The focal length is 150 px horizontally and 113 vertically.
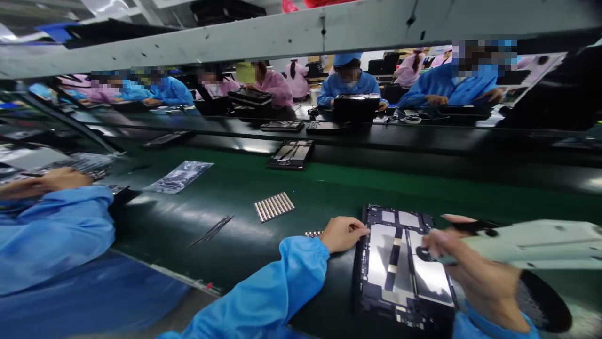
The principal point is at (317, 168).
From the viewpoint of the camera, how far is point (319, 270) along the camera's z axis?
23.1cm

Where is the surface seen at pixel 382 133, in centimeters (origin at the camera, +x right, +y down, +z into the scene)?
(39.4, -28.4, 89.0)

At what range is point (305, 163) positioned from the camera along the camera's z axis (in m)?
0.59

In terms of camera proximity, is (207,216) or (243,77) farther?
(243,77)

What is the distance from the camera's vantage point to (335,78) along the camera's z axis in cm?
107.0

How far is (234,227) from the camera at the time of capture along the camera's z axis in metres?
0.39

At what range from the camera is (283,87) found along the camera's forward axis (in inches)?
43.33

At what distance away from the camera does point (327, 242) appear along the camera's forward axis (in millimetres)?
267

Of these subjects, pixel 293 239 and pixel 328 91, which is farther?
pixel 328 91

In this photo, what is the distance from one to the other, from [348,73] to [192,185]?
3.682ft

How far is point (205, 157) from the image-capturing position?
657 mm

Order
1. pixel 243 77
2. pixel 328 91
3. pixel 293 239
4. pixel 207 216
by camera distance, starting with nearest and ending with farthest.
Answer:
pixel 293 239 → pixel 207 216 → pixel 243 77 → pixel 328 91

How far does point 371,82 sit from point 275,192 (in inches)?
46.74

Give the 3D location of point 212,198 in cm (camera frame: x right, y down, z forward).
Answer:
(-34.0, 12.7, 46.9)

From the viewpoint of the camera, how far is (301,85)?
333.6 cm

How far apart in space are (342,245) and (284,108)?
129.6 cm

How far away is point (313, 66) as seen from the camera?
3111 mm

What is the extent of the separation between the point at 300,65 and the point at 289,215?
12.896 ft

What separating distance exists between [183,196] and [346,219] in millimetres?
532

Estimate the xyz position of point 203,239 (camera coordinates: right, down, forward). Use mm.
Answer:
(-290, 241, 371)

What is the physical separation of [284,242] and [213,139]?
897 millimetres

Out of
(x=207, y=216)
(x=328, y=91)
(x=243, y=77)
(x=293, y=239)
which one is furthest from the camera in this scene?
(x=328, y=91)
